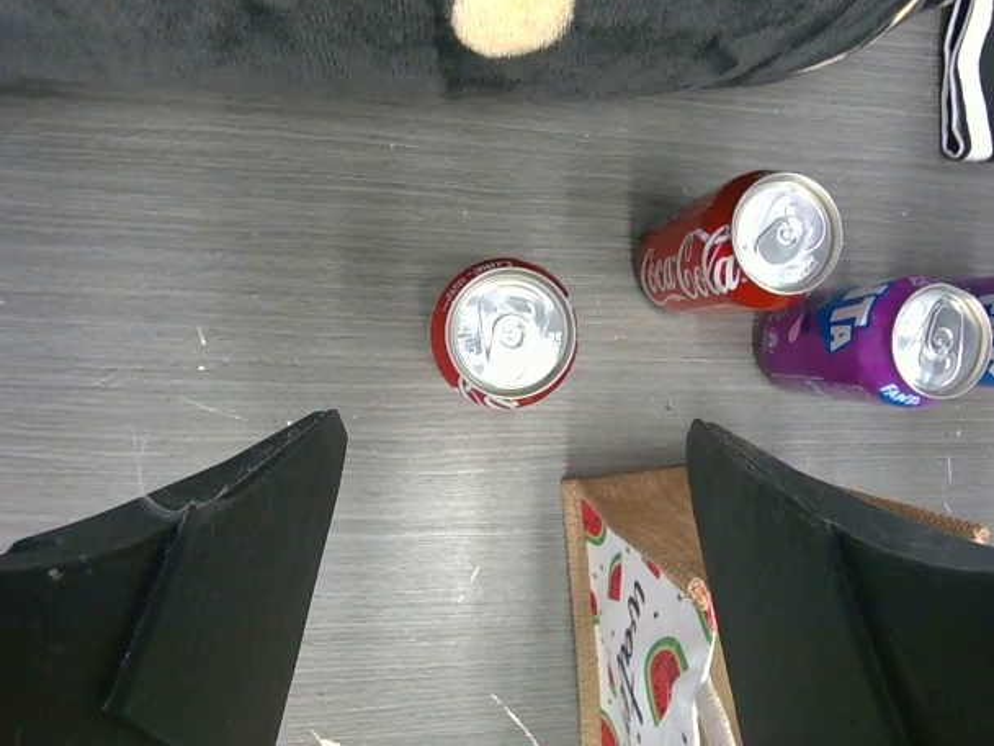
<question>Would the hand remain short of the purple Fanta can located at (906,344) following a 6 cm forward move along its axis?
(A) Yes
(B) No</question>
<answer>A</answer>
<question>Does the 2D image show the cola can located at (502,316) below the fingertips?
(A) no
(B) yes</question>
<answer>A</answer>
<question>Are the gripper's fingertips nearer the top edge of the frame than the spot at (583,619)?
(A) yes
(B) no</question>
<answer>A</answer>
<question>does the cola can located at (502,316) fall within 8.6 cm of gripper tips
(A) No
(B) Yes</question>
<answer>A</answer>
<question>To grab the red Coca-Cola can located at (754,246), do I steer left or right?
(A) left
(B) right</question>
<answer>B</answer>
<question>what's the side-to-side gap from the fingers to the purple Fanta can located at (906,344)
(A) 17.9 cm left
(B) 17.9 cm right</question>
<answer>B</answer>
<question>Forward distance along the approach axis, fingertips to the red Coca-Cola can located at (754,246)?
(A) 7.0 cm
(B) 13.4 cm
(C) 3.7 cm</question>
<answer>B</answer>
